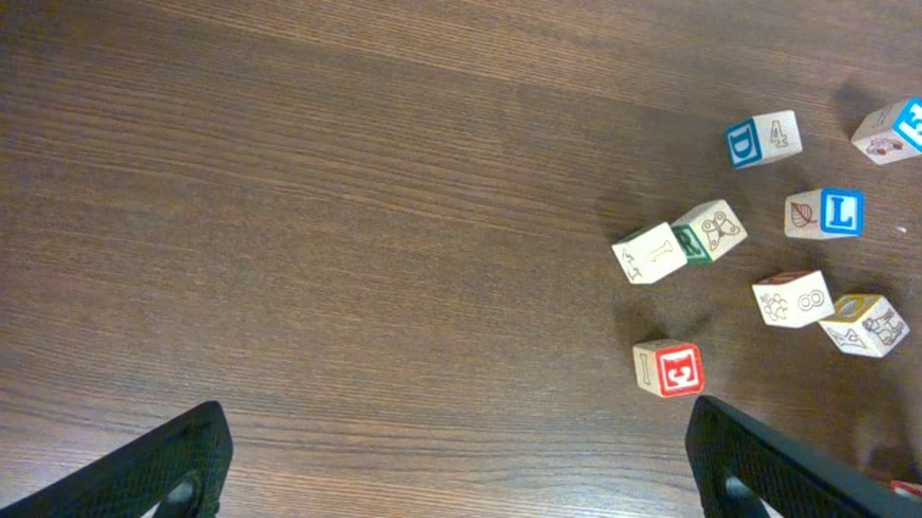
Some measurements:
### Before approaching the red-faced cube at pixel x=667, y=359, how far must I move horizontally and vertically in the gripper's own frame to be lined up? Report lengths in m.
0.131 meters to the right, 0.114 meters down

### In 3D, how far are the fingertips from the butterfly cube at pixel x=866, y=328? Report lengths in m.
0.347 meters

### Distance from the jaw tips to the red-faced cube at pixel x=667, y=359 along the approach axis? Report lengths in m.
0.167 meters

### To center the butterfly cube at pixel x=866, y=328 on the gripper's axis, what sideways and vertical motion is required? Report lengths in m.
0.271 meters to the right, 0.106 meters down

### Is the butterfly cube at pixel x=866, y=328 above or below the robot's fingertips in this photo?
above

